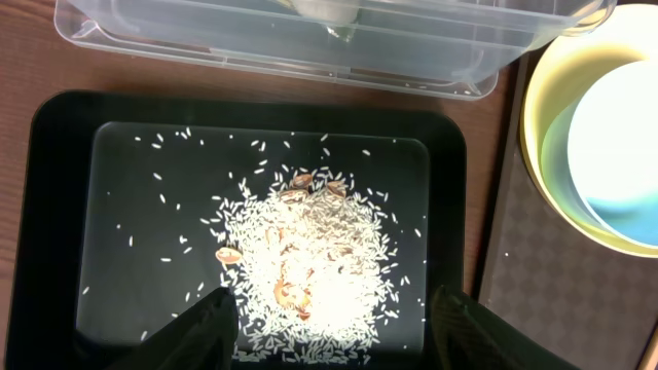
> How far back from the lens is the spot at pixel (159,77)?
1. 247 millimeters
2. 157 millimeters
1.
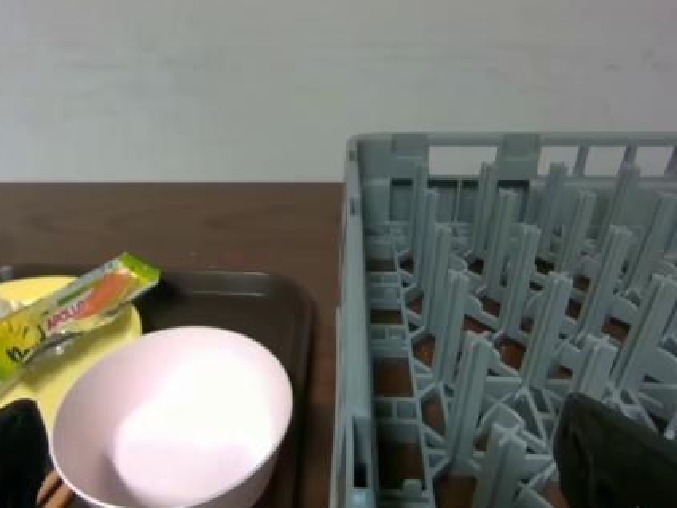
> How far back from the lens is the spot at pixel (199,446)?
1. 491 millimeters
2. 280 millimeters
2.
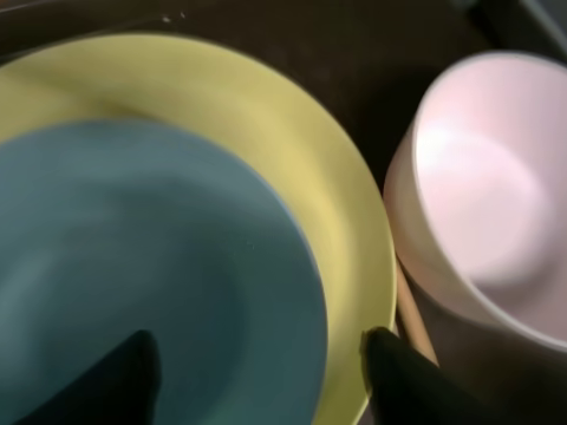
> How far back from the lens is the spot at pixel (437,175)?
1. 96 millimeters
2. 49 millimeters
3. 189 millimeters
3.
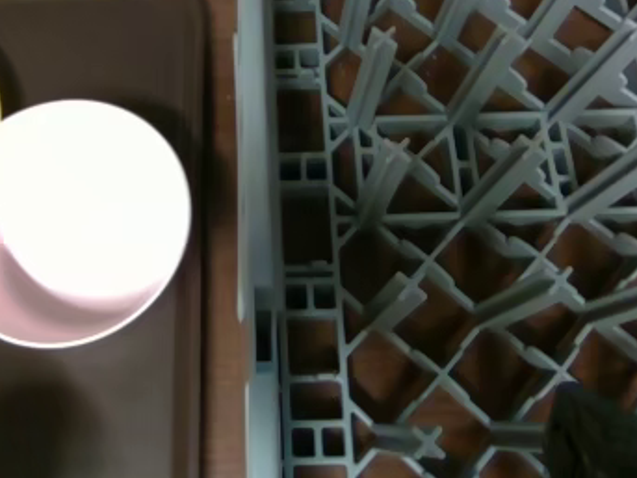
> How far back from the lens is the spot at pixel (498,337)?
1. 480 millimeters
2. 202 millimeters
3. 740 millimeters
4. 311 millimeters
4.
